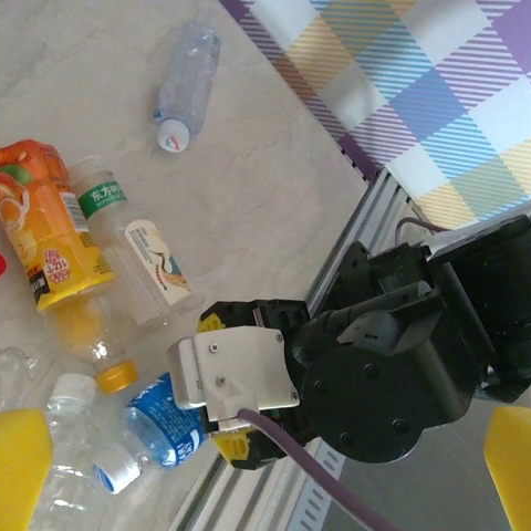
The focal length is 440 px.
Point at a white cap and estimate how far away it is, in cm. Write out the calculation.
Position in the image: (173, 138)
Edge pixels: (173, 120), (173, 152)
Size in the image = 152 - 120 = 32 px
Actual size: about 3.3 cm
Distance = focal length * actual size / size in the image = 440 * 3.3 / 32 = 45.4 cm
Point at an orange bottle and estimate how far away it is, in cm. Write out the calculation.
Position in the image: (22, 177)
Edge pixels: (7, 147), (123, 386)
Size in the image = sqrt((123 - 7)^2 + (386 - 147)^2) = 266 px
Actual size: about 19.8 cm
Distance = focal length * actual size / size in the image = 440 * 19.8 / 266 = 32.8 cm
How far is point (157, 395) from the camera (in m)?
0.333
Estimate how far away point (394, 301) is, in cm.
25.8
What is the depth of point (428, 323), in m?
0.206
